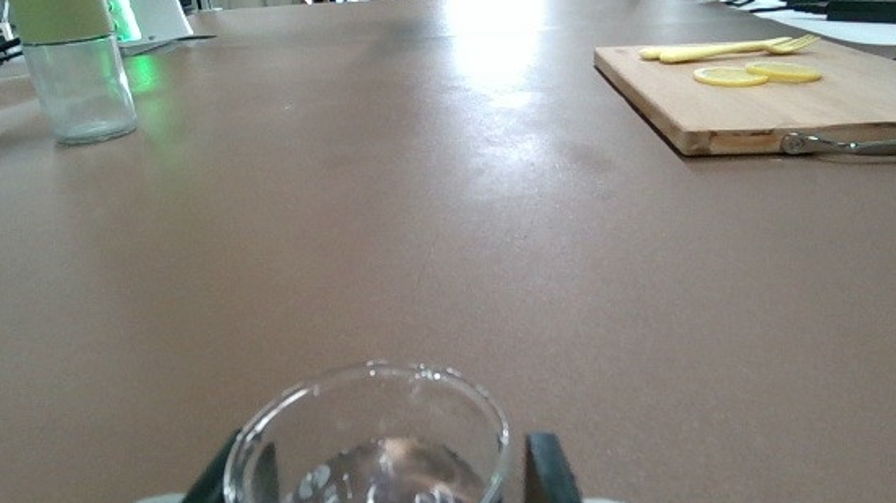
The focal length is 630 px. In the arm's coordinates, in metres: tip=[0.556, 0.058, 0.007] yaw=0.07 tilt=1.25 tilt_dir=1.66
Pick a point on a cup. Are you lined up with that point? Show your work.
Cup: pixel (366, 477)
Going straight down, the gripper lands at: (399, 458)
Gap right in the picture ≈ -0.007 m
Gap up in the picture ≈ -0.014 m
Picture right, in the arm's axes = (cos(yaw), sin(yaw)) = (cos(0.07), sin(0.07)) = (0.998, 0.070)
Picture up, in the arm's axes = (-sin(yaw), cos(yaw)) = (-0.070, 0.998)
Move = gap right · picture right + gap up · picture up = -0.007 · (0.998, 0.070) + (-0.014) · (-0.070, 0.998) = (-0.006, -0.014) m
Goal = tip + move = (0.556, 0.058) + (-0.006, -0.014) = (0.550, 0.044) m
Distance to move = √((-0.006)² + (-0.014)²) = 0.015 m
Lined up (within 0.02 m)? 0.015 < 0.02, so yes
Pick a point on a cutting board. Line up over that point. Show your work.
Cutting board: pixel (867, 96)
Going straight down, the gripper lands at: (399, 458)
Gap right in the picture ≈ 0.320 m
Gap up in the picture ≈ 0.315 m
Picture right, in the arm's axes = (cos(yaw), sin(yaw)) = (cos(0.07), sin(0.07)) = (0.998, 0.070)
Picture up, in the arm's axes = (-sin(yaw), cos(yaw)) = (-0.070, 0.998)
Move = gap right · picture right + gap up · picture up = 0.320 · (0.998, 0.070) + 0.315 · (-0.070, 0.998) = (0.297, 0.337) m
Goal = tip + move = (0.556, 0.058) + (0.297, 0.337) = (0.853, 0.395) m
Distance to move = √(0.297² + 0.337²) = 0.449 m
Already lined up (within 0.02 m)? 0.449 ≥ 0.02, so no
